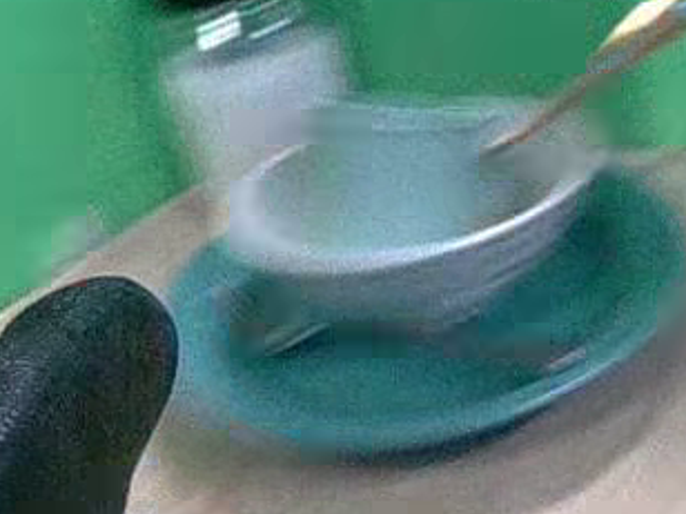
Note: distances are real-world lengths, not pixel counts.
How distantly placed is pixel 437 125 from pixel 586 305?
9.3 cm

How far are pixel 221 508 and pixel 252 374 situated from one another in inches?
2.30

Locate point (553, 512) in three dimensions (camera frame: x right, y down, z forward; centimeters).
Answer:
(6.7, 8.2, 28.7)

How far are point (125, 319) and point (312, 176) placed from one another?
260 millimetres

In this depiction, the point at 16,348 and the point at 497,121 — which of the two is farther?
the point at 497,121

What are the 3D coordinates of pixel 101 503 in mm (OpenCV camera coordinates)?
(-22, 22, 82)

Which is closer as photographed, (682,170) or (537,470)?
(537,470)

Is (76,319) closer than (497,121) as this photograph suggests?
Yes

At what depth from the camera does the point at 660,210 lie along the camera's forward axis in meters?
0.369

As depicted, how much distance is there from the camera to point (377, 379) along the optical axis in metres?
0.352

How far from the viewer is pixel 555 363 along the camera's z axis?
0.318 metres

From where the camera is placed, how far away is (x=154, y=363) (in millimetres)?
99

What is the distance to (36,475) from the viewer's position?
2.74 inches

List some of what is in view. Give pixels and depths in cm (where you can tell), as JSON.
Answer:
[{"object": "teal plate", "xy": [426, 357], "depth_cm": 35.3}, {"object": "glass jar", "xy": [246, 50]}]

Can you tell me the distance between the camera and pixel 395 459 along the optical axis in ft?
1.062

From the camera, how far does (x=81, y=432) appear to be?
0.077 meters

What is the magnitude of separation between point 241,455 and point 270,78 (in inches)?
9.07

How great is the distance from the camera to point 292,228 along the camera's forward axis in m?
0.364
